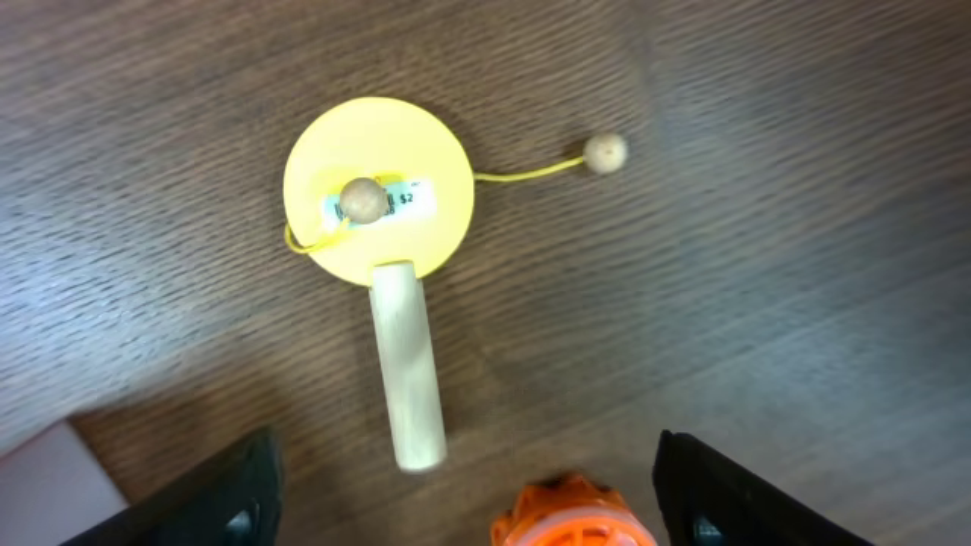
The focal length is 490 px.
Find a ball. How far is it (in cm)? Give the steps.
Position in the image: (361, 194)
Edge pixels: (346, 184), (379, 217)
Apparent size = √((379 − 346)² + (217 − 184)²) = 47 px
True size ≈ 1.2 cm
Depth = focal length × true size ÷ apparent size = 490 × 1.2 ÷ 47 = 12.5 cm
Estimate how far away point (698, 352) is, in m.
0.163
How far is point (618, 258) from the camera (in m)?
0.155
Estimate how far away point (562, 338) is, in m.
0.156
